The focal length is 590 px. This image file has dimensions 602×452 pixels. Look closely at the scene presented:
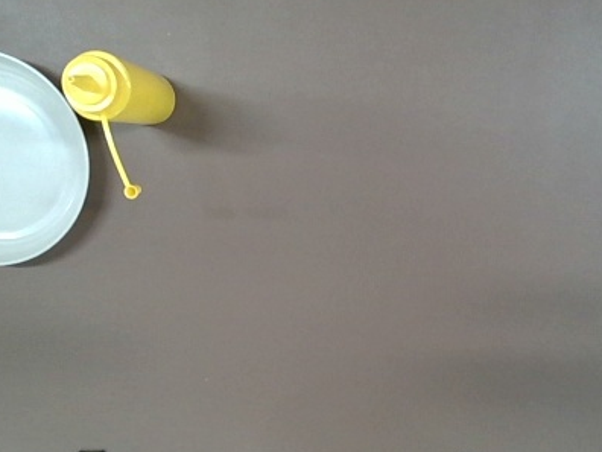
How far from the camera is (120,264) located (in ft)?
1.926

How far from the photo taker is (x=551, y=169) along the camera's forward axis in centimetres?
55.3

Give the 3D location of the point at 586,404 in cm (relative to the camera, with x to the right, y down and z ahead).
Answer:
(29.5, 18.4, 58.6)

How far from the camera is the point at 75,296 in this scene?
595 mm

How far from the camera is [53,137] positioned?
1.854ft

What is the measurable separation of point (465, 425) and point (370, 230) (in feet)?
0.752

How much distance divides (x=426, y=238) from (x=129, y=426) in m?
0.364

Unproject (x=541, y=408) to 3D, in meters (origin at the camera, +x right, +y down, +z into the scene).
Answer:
(0.249, 0.189, 0.589)

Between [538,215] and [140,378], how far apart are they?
1.414 feet

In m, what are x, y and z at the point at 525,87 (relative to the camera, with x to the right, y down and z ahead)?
(0.208, -0.128, 0.543)

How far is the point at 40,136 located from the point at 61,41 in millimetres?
89

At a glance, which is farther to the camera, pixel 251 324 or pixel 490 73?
pixel 251 324

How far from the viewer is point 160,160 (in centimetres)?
56.9

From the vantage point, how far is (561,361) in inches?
22.84

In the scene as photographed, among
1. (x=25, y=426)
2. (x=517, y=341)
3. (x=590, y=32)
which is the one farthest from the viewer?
(x=25, y=426)

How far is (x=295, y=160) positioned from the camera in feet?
1.846

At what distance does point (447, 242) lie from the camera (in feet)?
1.863

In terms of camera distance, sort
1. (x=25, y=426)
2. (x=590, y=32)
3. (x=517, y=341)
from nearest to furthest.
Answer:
1. (x=590, y=32)
2. (x=517, y=341)
3. (x=25, y=426)

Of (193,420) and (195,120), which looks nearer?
(195,120)

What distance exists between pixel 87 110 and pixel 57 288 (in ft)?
0.802

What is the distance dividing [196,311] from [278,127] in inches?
7.83

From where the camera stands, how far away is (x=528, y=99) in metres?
0.544

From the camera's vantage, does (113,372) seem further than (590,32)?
Yes
